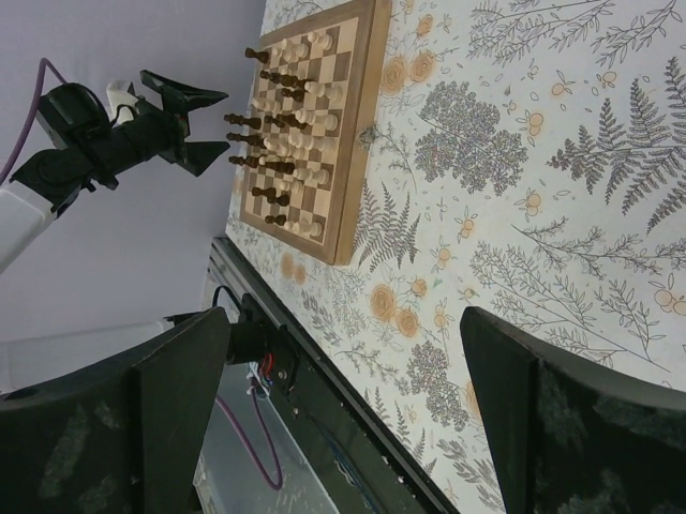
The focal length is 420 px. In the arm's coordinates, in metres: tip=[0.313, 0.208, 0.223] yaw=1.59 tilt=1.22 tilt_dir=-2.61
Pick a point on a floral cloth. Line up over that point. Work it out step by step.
Floral cloth: pixel (525, 195)
Spot straight below the gripper: (604, 306)
Offset right in the picture: about -0.050 m
Offset up in the picture: about 0.084 m
Picture right, in the arm's axes = (cos(yaw), sin(yaw)) = (cos(1.59), sin(1.59)) = (-0.019, 1.000)
Picture up, in the arm's axes = (-sin(yaw), cos(yaw)) = (-1.000, -0.019)
Move = offset right * picture right + offset up * picture up = -0.050 * (-0.019, 1.000) + 0.084 * (-1.000, -0.019) = (-0.083, -0.052) m
Goal = tip + move = (0.313, 0.208) + (-0.083, -0.052) = (0.230, 0.156) m
Distance to move = sqrt((-0.083)^2 + (-0.052)^2) = 0.098 m
Lined up to begin with (within 0.02 m)? 0.098 >= 0.02, so no
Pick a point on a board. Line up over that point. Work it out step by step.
Board: pixel (356, 24)
Spot straight below the gripper: (604, 306)
Offset right in the picture: about -0.211 m
Offset up in the picture: about 0.299 m
Picture right, in the arm's axes = (cos(yaw), sin(yaw)) = (cos(1.59), sin(1.59)) = (-0.019, 1.000)
Picture up, in the arm's axes = (-sin(yaw), cos(yaw)) = (-1.000, -0.019)
Move = offset right * picture right + offset up * picture up = -0.211 * (-0.019, 1.000) + 0.299 * (-1.000, -0.019) = (-0.295, -0.217) m
Goal = tip + move = (0.313, 0.208) + (-0.295, -0.217) = (0.018, -0.009) m
Distance to move = sqrt((-0.295)^2 + (-0.217)^2) = 0.366 m
Lined up to begin with (within 0.02 m)? 0.366 >= 0.02, so no
